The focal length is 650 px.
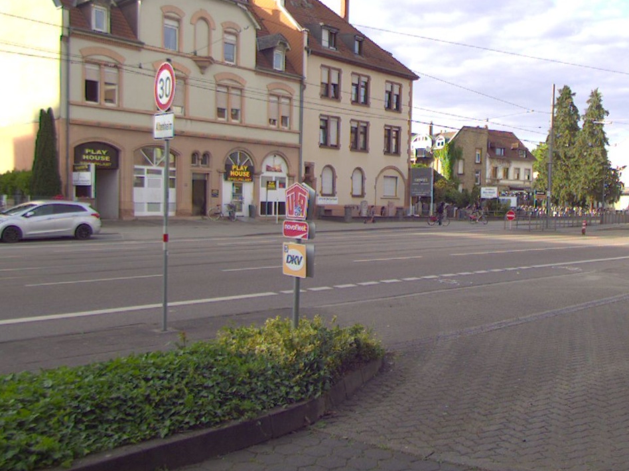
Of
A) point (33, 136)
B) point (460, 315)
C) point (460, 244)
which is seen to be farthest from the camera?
point (33, 136)

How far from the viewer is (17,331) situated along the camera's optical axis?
888 cm

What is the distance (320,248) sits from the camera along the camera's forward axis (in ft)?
68.4

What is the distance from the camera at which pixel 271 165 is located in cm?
4376

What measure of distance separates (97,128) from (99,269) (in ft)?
73.7

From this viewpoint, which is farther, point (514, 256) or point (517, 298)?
point (514, 256)

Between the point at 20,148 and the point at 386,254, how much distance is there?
84.4ft

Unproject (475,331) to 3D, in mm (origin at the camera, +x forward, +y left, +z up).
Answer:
(8544, -2151, -1237)

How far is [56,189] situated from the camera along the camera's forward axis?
32.2m

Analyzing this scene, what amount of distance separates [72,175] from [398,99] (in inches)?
1077

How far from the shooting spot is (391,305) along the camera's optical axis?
35.3ft

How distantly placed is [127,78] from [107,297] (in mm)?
27440

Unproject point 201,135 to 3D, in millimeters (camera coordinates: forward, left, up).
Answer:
(39690, 6608, 5714)

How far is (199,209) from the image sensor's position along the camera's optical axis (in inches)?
1578

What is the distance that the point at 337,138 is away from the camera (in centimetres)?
4766

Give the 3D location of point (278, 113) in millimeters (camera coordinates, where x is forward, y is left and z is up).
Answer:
(43568, 2284, 7732)

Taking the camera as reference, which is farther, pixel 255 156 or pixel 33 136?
pixel 255 156

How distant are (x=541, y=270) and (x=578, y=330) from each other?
28.1 feet

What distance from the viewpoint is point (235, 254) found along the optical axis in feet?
61.1

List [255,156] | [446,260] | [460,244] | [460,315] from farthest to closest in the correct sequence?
1. [255,156]
2. [460,244]
3. [446,260]
4. [460,315]

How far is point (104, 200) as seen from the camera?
37635 mm

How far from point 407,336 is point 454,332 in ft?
2.38
